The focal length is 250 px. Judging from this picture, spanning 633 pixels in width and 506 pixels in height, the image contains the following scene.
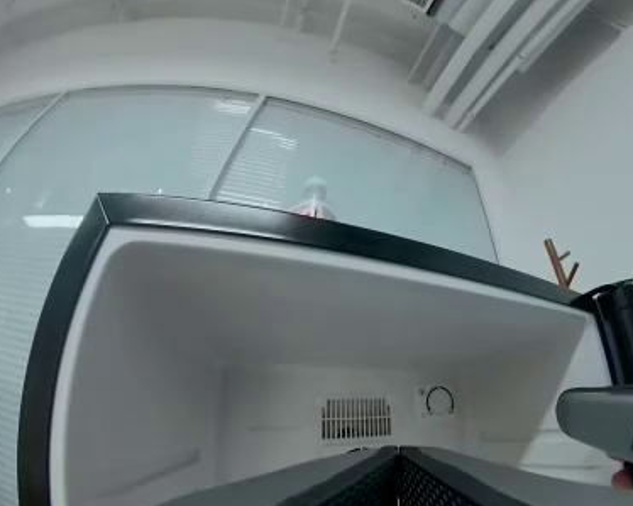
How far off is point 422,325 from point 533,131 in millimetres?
1606

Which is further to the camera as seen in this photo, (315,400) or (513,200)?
(513,200)

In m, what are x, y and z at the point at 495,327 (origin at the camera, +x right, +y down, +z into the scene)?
(0.145, 0.056, 0.169)

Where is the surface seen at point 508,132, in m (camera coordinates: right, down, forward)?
(1.108, -0.834, 1.295)

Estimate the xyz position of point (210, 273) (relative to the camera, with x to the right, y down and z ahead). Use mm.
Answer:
(-55, 9, 136)

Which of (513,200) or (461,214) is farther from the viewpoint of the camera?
(513,200)

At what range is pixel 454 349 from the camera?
221 millimetres

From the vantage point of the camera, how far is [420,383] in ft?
0.93

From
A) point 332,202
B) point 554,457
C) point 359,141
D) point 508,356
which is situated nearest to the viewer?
point 554,457

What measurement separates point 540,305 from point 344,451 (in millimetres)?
252

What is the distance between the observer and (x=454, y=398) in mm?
273

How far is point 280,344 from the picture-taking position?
0.22 metres

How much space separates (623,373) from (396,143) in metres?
1.23

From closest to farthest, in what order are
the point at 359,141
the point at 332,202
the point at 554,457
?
1. the point at 554,457
2. the point at 332,202
3. the point at 359,141

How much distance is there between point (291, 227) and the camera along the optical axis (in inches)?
5.28

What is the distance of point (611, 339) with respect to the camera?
0.395 ft

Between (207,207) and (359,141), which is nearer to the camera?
(207,207)

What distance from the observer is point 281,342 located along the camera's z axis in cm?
21.9

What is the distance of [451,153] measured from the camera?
1.21m

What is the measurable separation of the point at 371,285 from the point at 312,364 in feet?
0.60

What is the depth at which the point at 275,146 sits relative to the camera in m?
0.98

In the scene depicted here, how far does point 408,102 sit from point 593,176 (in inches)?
42.54

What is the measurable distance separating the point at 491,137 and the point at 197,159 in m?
1.69
